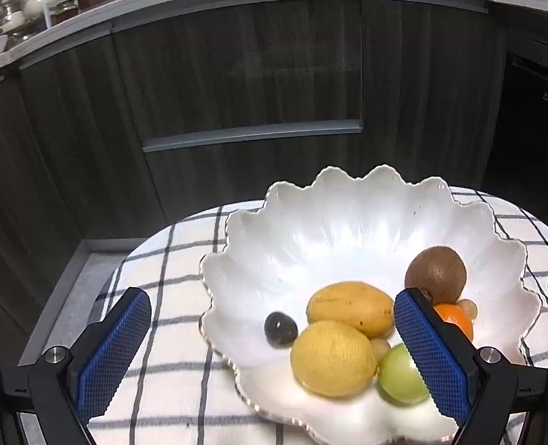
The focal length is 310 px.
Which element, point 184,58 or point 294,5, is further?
point 184,58

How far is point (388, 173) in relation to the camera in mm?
329

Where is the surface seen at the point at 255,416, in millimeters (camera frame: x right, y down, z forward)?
(-14, 154, 211)

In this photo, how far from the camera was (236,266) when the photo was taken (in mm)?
280

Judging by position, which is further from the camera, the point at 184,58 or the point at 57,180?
the point at 57,180

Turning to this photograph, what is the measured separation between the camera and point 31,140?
0.726 metres

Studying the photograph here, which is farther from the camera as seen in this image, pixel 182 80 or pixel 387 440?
pixel 182 80

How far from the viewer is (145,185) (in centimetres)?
87.2

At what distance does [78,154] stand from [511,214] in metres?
1.046

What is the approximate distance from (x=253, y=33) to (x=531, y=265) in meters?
0.681

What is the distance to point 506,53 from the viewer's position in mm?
538

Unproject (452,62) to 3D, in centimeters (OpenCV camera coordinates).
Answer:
(45.6, -39.7, 61.7)

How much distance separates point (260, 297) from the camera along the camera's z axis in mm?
283

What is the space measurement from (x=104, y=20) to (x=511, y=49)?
1.007 metres

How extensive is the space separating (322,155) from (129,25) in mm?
599

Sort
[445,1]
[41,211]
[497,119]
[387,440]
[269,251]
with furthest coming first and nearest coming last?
[41,211]
[497,119]
[445,1]
[269,251]
[387,440]

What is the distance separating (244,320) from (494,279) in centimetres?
23.4

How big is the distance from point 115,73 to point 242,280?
0.676 meters

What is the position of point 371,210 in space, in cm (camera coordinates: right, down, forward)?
(11.0, -1.3, 33.9)

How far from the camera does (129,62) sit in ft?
2.073

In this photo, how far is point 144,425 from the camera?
0.202 meters

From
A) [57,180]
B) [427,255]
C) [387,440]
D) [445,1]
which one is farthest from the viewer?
[57,180]

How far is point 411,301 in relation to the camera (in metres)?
0.098
